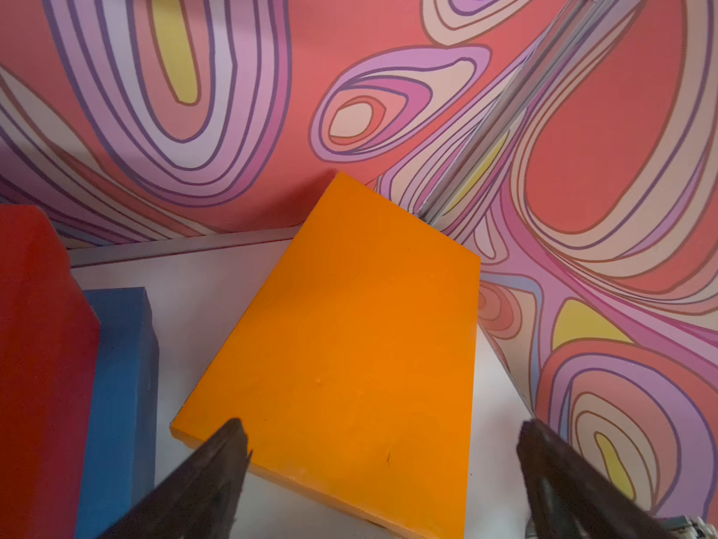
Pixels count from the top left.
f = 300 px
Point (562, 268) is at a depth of 18.0 inches.
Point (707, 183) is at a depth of 12.2 inches.
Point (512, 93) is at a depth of 18.1 inches.
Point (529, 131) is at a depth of 18.6 inches.
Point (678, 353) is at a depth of 13.9 inches.
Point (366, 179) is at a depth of 20.3 inches.
